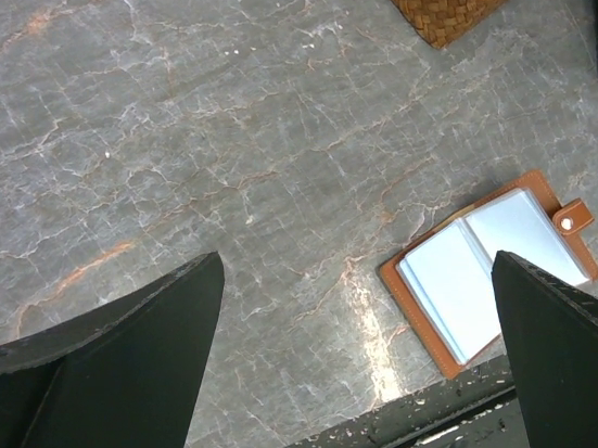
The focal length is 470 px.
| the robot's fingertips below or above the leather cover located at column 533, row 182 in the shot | below |
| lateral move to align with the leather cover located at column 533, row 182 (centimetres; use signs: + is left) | -13.9 |
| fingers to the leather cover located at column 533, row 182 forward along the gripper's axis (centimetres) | 17.3 |
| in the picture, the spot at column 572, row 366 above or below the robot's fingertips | below |
